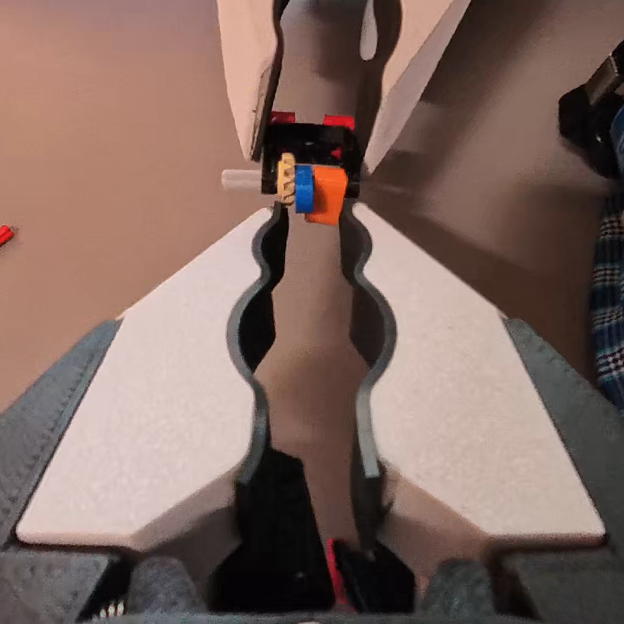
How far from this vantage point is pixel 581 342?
194mm

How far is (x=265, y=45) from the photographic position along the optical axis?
136 mm

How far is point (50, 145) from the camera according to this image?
222mm

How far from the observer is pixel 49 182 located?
0.710ft

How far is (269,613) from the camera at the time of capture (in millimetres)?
167

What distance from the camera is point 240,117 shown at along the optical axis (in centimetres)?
14.4

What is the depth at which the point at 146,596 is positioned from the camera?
0.196ft

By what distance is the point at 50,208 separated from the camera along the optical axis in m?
0.212

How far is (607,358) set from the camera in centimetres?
17.6
